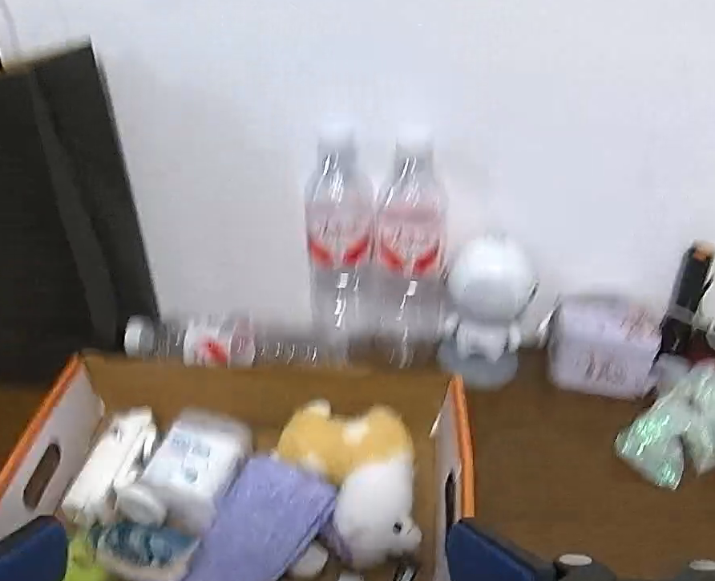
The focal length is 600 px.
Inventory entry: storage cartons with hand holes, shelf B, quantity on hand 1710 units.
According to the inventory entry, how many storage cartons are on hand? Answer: 1710 units
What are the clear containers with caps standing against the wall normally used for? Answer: Holding drinks such as water
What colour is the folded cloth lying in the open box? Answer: The folded cloth is purple.
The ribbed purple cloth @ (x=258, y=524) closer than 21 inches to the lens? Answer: Yes
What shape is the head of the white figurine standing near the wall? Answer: Round, like a ball
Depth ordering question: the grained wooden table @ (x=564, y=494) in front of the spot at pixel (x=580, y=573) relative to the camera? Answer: No
